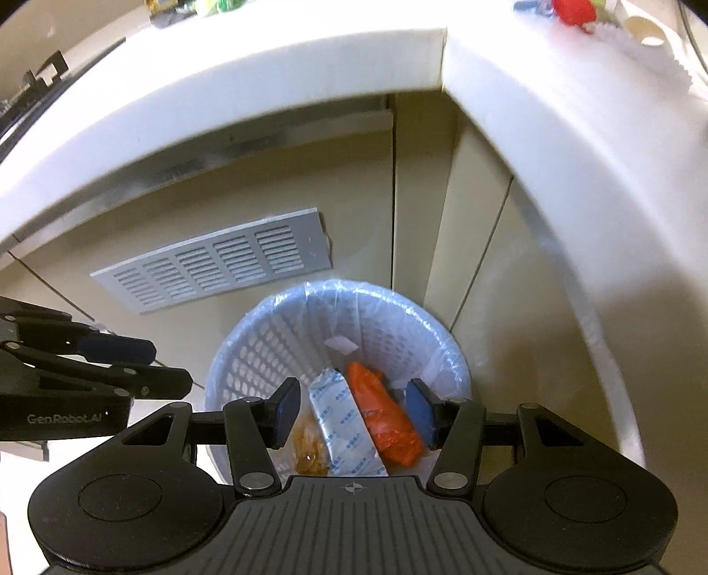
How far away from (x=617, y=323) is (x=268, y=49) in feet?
0.554

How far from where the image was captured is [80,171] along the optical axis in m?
0.134

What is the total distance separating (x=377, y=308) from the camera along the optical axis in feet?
1.068

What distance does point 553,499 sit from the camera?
0.146ft

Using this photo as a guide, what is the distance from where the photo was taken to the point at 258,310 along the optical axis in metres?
0.322

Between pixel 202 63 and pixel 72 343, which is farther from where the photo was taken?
pixel 72 343

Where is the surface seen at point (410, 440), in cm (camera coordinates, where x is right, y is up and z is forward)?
(6.1, -14.2, 31.5)

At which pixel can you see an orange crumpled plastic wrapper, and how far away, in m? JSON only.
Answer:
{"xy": [382, 424], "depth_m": 0.343}

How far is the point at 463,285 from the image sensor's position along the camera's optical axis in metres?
0.259

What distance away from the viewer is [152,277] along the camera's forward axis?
0.276m

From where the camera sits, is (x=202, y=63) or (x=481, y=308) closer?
(x=202, y=63)

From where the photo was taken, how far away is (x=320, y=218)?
25.5cm

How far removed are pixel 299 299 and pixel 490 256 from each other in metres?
0.194

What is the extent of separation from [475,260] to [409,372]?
0.543 feet

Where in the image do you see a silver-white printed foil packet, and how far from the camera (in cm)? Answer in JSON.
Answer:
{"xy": [338, 424], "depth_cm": 34.4}

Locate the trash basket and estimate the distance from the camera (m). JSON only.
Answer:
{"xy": [275, 319], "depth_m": 0.332}

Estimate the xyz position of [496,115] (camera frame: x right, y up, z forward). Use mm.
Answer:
(55, 71, 102)

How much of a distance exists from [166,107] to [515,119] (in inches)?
6.17

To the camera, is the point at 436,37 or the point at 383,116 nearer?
the point at 436,37

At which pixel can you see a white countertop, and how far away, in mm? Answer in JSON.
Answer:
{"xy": [531, 110], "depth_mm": 81}

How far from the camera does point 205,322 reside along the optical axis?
360 millimetres
